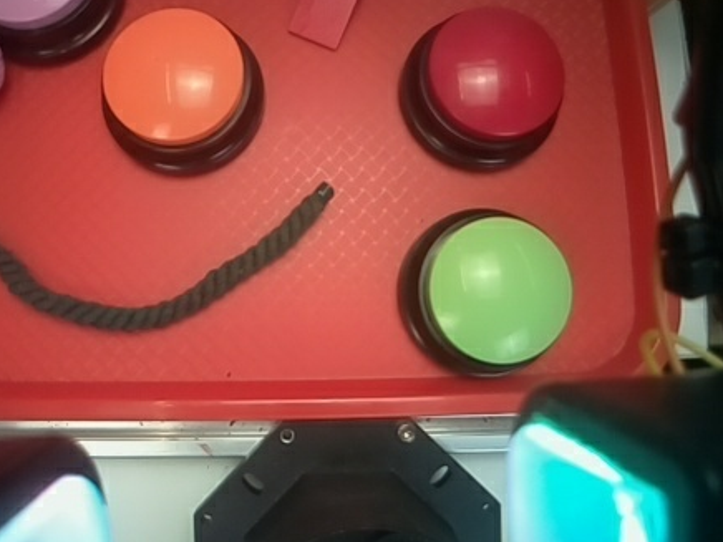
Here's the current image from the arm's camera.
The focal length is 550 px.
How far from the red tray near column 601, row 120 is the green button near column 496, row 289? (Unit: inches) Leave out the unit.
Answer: 5.0
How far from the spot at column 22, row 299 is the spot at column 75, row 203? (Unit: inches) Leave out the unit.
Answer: 2.3
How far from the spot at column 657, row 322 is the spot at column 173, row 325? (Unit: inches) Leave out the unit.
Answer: 10.1
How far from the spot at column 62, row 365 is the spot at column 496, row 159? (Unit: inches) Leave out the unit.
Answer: 10.0
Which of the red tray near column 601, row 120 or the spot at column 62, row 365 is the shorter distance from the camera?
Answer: spot at column 62, row 365
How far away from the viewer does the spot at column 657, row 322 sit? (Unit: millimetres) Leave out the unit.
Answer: 301
